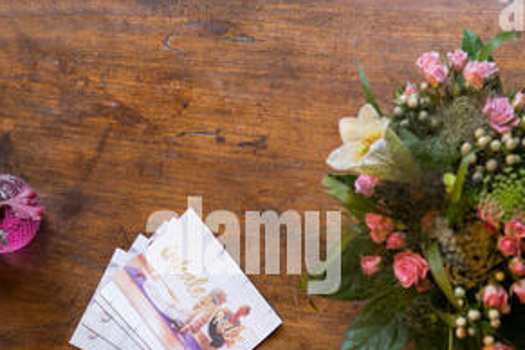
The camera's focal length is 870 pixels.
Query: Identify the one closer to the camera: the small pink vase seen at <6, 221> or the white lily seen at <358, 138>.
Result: white lily
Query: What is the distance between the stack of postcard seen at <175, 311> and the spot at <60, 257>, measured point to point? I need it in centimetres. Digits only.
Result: 12.8
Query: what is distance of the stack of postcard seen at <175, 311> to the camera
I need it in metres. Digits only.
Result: 0.847
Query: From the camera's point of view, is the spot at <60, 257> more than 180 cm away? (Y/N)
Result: N
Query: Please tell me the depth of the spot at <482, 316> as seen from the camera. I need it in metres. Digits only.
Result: 0.709
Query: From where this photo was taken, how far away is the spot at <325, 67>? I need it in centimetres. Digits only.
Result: 85.7
